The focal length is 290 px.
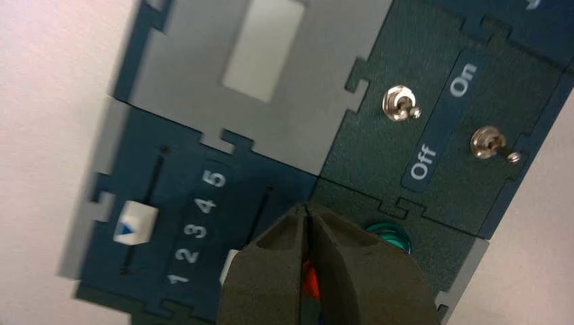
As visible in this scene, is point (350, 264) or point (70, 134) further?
point (70, 134)

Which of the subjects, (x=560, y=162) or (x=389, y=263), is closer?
(x=389, y=263)

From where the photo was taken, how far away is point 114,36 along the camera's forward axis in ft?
0.700

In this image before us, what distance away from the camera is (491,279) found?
0.910 feet

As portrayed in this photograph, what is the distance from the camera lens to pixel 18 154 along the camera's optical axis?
0.733ft

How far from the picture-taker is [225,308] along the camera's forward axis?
69mm

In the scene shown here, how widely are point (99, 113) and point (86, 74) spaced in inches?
1.16

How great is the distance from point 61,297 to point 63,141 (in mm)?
135

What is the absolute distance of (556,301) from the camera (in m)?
0.288

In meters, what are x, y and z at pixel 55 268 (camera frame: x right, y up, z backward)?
(-0.192, -0.086, -0.242)

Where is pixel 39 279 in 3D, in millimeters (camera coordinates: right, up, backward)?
(-206, -96, -242)

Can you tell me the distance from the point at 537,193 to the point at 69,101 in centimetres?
40.2

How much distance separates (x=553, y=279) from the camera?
11.12 inches

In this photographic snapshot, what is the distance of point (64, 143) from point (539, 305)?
0.453 metres

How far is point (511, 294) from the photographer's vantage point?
28.2 centimetres

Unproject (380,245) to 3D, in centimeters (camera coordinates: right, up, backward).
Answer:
(2.8, -2.4, -8.8)

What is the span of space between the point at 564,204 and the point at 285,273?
32.1 centimetres

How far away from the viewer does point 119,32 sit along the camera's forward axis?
0.699 feet

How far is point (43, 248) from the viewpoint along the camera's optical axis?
0.238 m

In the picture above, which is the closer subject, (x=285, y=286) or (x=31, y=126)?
(x=285, y=286)

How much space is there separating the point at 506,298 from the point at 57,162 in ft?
1.375
